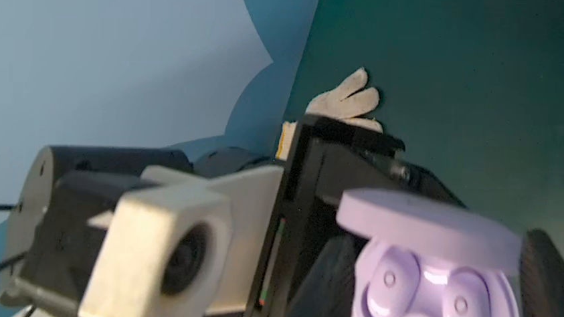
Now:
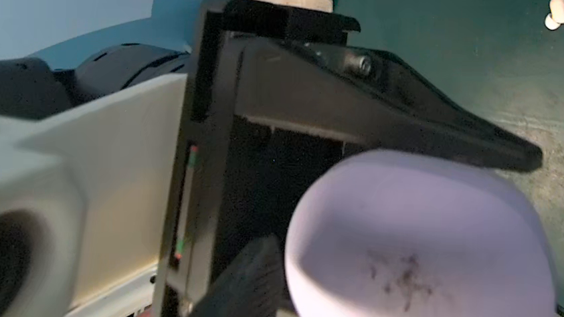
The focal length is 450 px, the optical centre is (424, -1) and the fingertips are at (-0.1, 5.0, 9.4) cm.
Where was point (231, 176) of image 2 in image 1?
[307, 244]
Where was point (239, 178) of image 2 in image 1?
[313, 246]
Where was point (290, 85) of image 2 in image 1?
[355, 180]
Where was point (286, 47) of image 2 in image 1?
[354, 152]
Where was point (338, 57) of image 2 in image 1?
[387, 165]
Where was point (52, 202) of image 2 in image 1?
[222, 223]
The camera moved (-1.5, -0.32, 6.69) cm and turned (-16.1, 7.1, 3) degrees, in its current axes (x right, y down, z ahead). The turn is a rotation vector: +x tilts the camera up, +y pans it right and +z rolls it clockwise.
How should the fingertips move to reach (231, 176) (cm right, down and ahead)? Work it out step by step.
Match in image 1: (307, 244)
Lens distortion: small, but non-square pixels can throw off triangulation
Estimated depth ≈ 12.5 cm
Right of the camera ≈ -5.4 cm
Down from the camera ≈ 4.6 cm
From the fingertips = (right, down, depth) − fingertips = (-5.4, 4.6, 12.5) − (-0.1, 5.0, 9.4) = (-5.3, -0.4, 3.1) cm
If I closed now, would that point be between the fingertips? no
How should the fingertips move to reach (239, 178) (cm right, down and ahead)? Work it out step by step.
Match in image 1: (313, 246)
Lens distortion: small, but non-square pixels can throw off triangulation
Estimated depth ≈ 12.7 cm
Right of the camera ≈ -5.2 cm
Down from the camera ≈ 4.8 cm
From the fingertips = (right, down, depth) − fingertips = (-5.2, 4.8, 12.7) − (-0.1, 5.0, 9.4) = (-5.1, -0.2, 3.3) cm
If I closed now, would that point be between the fingertips? no
